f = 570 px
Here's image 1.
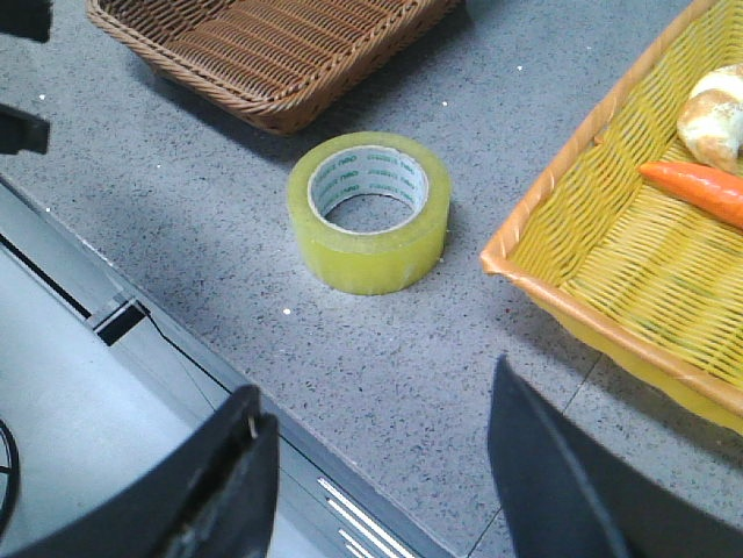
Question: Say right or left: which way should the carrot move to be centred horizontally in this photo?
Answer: Left

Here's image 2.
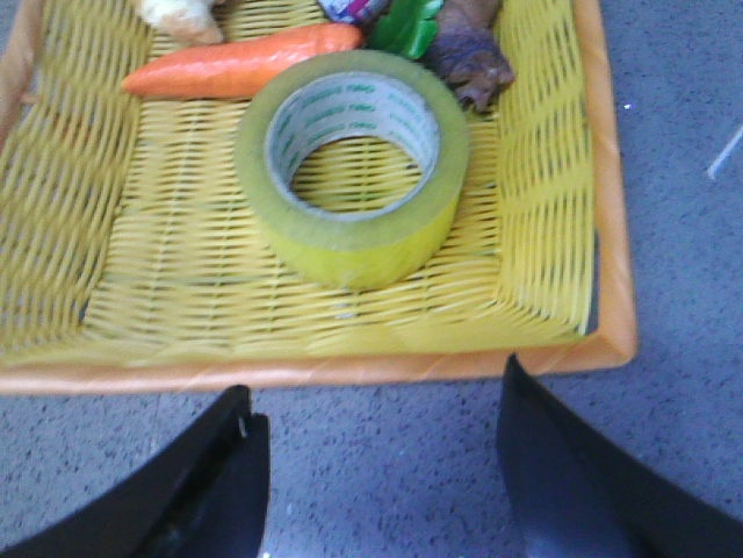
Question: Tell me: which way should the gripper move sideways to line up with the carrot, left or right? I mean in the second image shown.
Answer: Left

